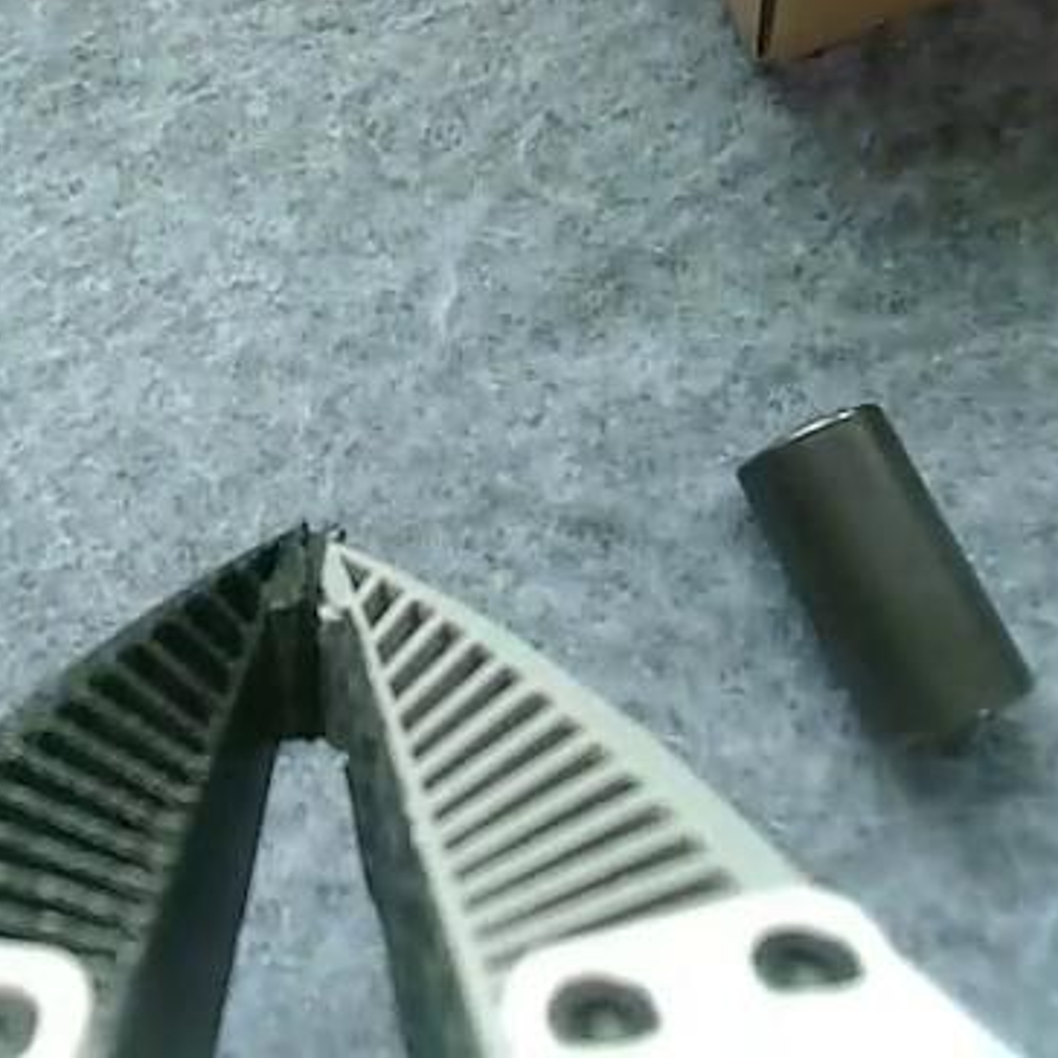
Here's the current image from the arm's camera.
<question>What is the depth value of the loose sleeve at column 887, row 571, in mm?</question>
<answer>137 millimeters</answer>
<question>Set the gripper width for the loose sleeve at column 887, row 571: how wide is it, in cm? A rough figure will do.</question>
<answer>2 centimeters</answer>
